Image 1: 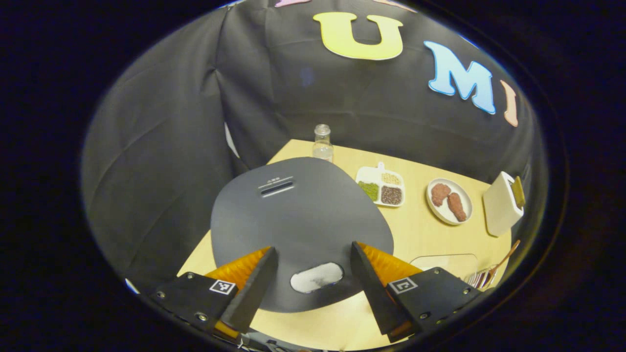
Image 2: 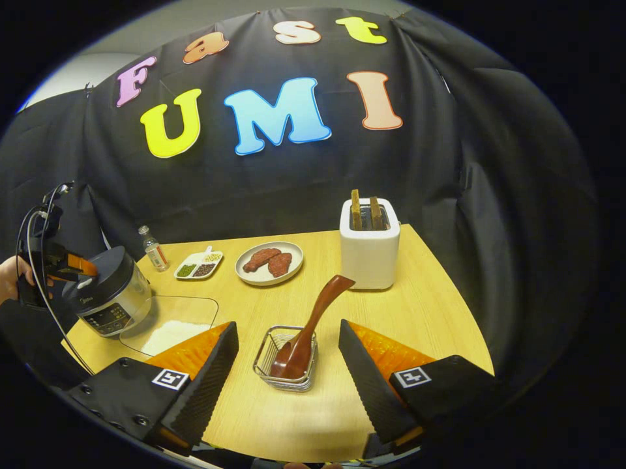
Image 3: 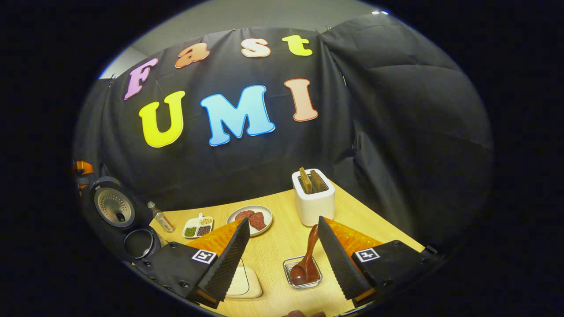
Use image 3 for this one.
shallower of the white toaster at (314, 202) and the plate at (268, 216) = The white toaster.
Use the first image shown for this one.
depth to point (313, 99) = 58.1 centimeters.
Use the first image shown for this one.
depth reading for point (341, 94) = 52.9 centimeters.
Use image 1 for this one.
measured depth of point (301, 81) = 53.2 centimeters.
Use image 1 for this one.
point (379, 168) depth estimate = 56.1 centimeters.
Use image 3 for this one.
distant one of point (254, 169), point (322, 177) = Point (254, 169).
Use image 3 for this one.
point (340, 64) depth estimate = 71.1 centimeters.
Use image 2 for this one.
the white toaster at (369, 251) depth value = 39.1 centimeters.
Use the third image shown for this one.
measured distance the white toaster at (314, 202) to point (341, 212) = 18.1 centimeters.
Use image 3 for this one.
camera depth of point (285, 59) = 65.9 centimeters.
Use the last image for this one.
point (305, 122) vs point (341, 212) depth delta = 30.1 centimeters.
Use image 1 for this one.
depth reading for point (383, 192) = 46.9 centimeters.
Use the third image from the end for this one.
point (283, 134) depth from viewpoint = 78.0 centimeters.
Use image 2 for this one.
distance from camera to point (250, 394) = 22.7 centimeters.
